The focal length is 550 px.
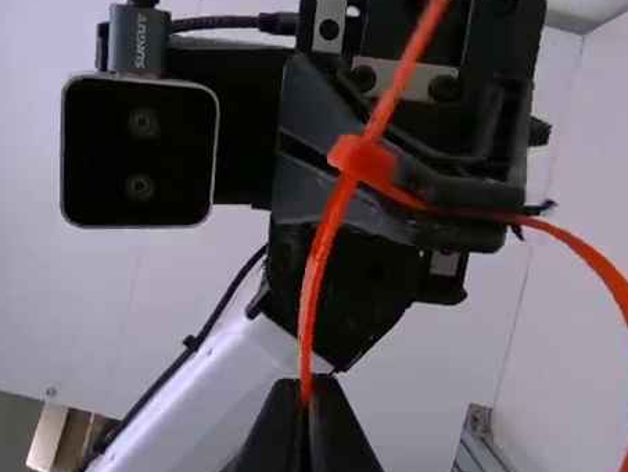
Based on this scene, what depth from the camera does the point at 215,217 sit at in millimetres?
843

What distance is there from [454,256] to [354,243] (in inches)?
1.32

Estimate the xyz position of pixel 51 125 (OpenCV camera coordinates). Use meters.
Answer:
(-0.405, -0.170, 0.823)

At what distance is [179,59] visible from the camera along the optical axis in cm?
15.8

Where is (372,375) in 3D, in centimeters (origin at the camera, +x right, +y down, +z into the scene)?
(9.1, 21.9, 87.1)

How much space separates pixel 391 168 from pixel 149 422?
0.26 meters

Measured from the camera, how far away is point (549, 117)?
85.5 centimetres

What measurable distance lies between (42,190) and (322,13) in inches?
31.31

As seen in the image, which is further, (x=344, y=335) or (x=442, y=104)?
(x=344, y=335)

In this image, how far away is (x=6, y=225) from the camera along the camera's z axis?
0.83m

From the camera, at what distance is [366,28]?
0.15 meters

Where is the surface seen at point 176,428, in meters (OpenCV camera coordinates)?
(-0.073, 0.102, 0.294)

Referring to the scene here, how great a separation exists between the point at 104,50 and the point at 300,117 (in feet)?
0.21

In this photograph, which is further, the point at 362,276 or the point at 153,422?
the point at 153,422

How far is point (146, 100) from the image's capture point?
14.5 centimetres

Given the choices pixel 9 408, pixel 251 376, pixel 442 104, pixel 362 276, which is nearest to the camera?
pixel 442 104

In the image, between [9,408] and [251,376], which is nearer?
[251,376]

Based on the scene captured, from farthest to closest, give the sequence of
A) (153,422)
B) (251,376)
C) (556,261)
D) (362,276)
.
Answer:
(556,261)
(153,422)
(251,376)
(362,276)

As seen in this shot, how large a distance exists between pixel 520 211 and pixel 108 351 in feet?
2.82

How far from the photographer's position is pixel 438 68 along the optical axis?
139 millimetres

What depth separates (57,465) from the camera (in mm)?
2780

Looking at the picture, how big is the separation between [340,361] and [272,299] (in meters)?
0.04

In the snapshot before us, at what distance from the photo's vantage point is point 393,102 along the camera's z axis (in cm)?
10.7
